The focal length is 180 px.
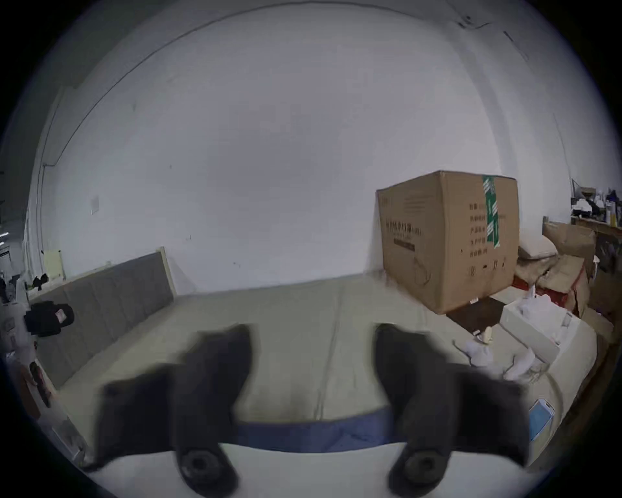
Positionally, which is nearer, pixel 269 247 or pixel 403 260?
pixel 403 260

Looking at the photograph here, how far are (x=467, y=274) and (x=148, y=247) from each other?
6.290ft

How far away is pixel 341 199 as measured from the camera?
3.434 ft

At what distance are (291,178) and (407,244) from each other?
0.723 m

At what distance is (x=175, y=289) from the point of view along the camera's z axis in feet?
3.712

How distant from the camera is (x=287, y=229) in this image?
1.076 metres

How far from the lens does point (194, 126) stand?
924mm

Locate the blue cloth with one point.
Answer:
[314,434]

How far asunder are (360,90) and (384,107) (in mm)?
195

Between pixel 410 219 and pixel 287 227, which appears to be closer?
pixel 410 219

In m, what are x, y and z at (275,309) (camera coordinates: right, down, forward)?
(-0.160, 0.273, 0.803)

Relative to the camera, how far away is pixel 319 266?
1.118m

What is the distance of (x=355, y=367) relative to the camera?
40.4cm

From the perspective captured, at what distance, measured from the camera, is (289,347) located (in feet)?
1.731

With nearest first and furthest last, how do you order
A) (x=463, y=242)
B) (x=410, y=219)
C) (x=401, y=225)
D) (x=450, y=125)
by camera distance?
(x=463, y=242) → (x=410, y=219) → (x=401, y=225) → (x=450, y=125)

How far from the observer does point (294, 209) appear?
41.53 inches

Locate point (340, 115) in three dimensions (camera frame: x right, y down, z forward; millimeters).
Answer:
(182, -829, 938)

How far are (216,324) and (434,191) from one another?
3.254 ft
